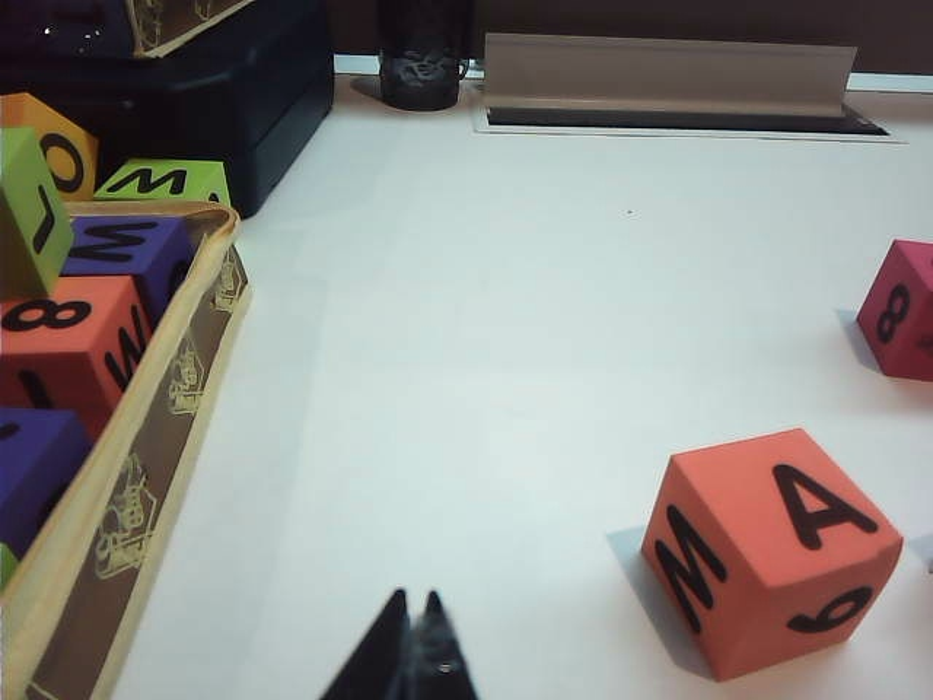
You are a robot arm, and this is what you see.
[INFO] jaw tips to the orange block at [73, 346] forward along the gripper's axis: 0.144 metres
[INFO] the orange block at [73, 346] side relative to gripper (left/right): left
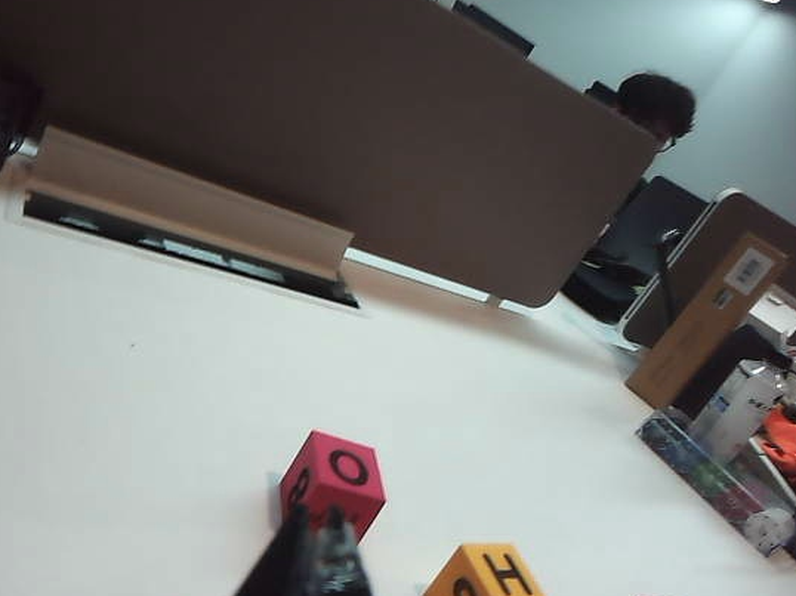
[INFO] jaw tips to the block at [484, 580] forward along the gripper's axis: 0.209 metres
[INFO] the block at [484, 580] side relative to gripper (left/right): right
